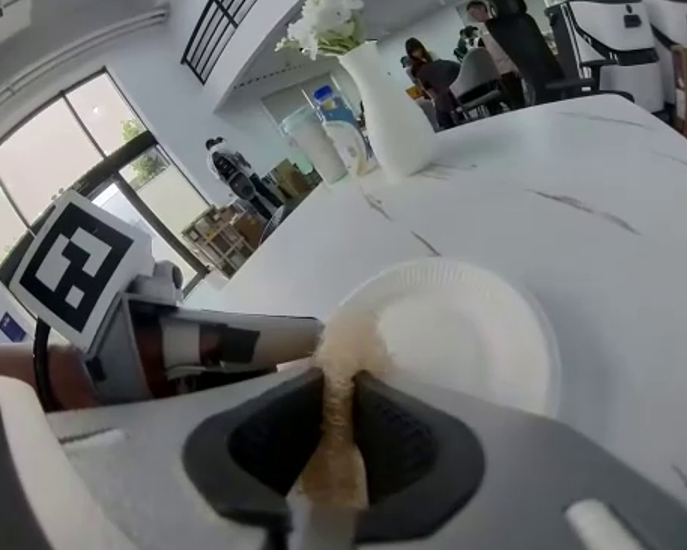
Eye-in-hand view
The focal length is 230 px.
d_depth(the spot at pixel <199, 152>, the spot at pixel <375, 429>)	320.4 cm
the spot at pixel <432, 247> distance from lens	19.8 cm
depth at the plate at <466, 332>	12.7 cm
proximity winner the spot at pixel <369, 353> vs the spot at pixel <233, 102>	The spot at pixel <369, 353>
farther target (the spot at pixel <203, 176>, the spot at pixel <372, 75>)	The spot at pixel <203, 176>
